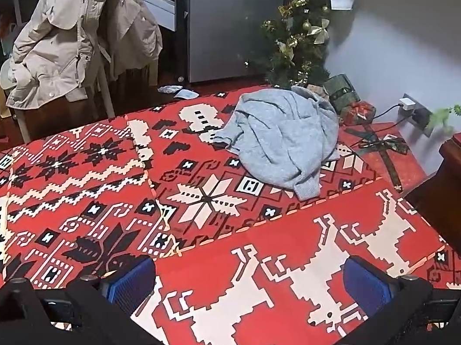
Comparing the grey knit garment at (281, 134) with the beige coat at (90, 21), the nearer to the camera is the grey knit garment.
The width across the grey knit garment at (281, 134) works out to 18 cm.
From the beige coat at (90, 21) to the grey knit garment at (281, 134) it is 70 cm.
